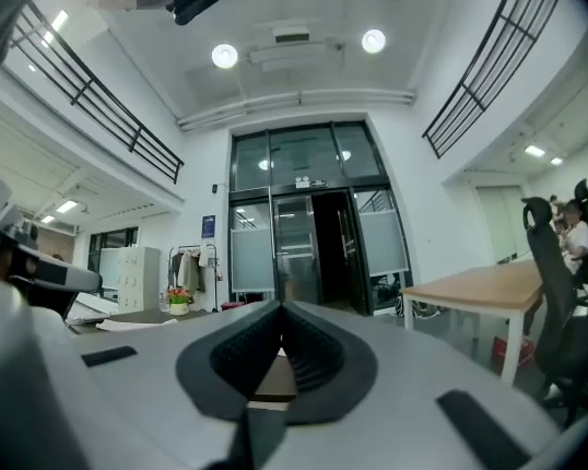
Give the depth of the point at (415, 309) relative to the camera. 227.5 centimeters.
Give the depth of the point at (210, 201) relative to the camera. 307.0 centimeters.
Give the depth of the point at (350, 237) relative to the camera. 327.3 centimeters.
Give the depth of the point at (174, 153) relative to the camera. 298.2 centimeters.
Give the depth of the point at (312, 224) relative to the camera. 312.8 centimeters.
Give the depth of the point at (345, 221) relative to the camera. 336.8 centimeters.
